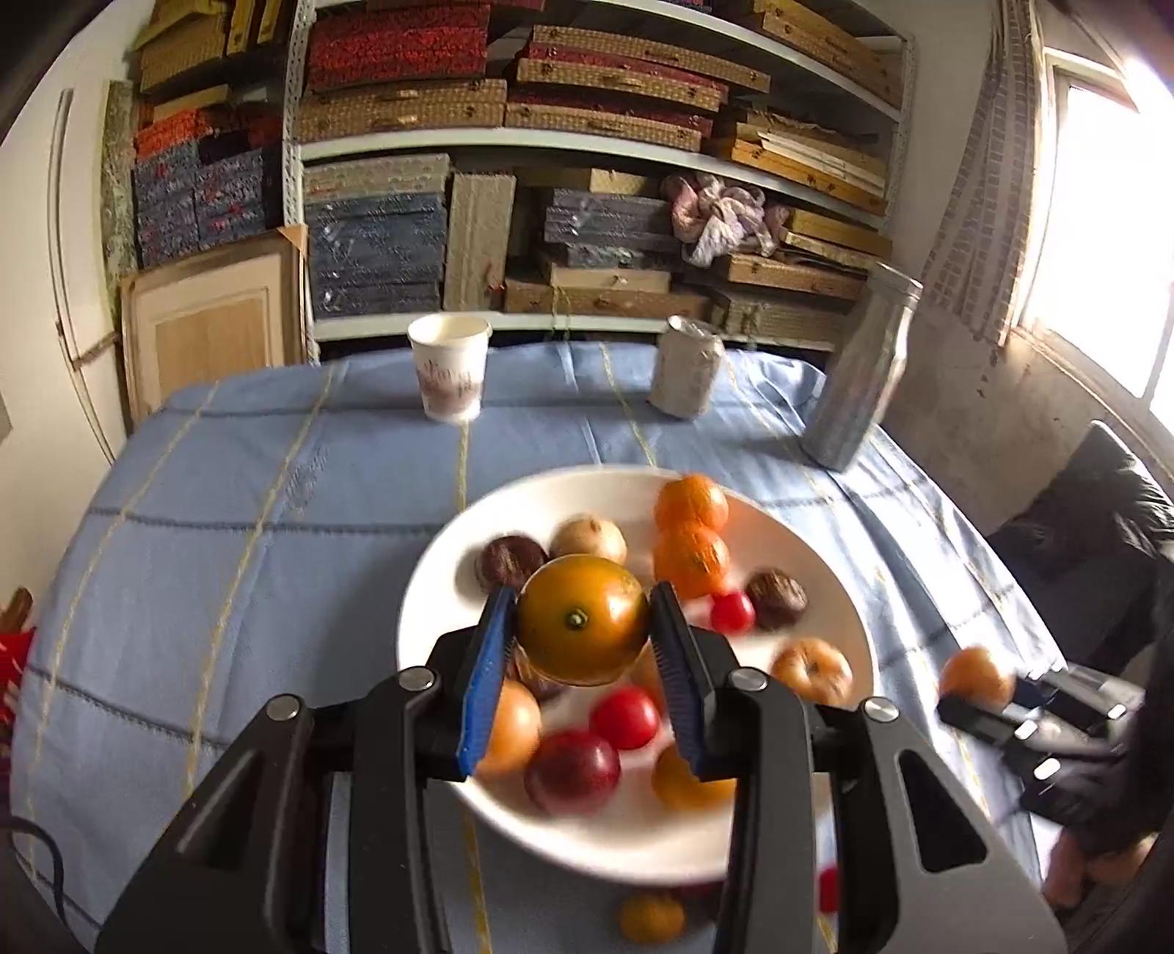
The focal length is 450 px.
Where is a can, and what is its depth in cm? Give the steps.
Pixel: (686, 366)
Opposite edges: (656, 360), (716, 378)
Size in the image = √((716 - 656)² + (378 - 360)²) = 63 px
Actual size ≈ 6.2 cm
Depth = focal length × actual size / size in the image = 450 × 6.2 / 63 = 44.3 cm
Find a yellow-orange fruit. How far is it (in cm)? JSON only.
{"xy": [580, 621], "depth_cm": 10.3}
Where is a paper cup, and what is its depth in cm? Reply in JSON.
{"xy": [450, 374], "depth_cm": 36.4}
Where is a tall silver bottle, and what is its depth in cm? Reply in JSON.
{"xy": [863, 366], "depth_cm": 35.4}
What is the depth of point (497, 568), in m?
0.243
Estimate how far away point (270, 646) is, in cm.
20.6
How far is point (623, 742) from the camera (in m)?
0.172
